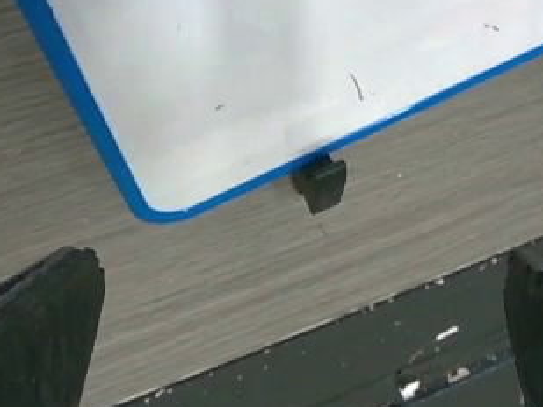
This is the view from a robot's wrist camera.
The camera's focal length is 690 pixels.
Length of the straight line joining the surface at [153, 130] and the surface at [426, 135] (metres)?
roughly 0.139 metres

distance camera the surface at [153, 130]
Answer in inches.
Roughly 8.2 inches from the viewpoint.

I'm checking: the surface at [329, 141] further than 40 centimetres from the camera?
No.

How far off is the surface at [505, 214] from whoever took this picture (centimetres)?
Estimated at 32.8 centimetres.

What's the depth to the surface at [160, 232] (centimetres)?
Looks like 27.7 centimetres.

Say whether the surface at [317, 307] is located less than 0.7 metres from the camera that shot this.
Yes.

